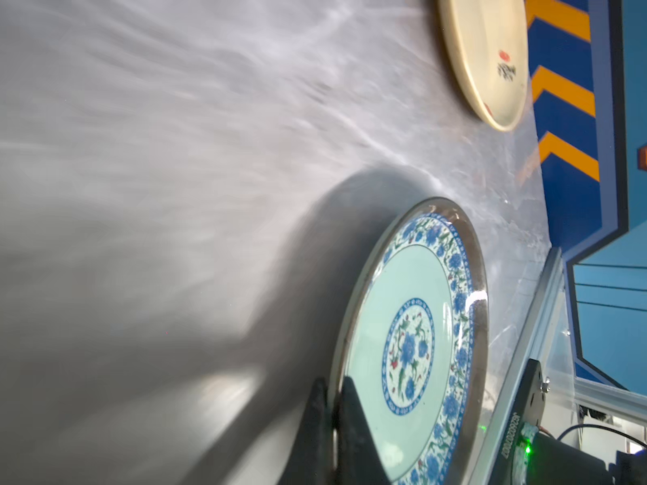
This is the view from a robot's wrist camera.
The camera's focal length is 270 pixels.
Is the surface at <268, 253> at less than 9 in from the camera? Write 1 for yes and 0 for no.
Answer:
1
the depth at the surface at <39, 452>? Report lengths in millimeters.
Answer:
63 mm
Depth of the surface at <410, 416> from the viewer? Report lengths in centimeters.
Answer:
14.6 cm
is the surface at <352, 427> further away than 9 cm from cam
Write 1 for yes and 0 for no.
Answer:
0
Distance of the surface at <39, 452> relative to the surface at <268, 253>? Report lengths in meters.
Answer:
0.068 m
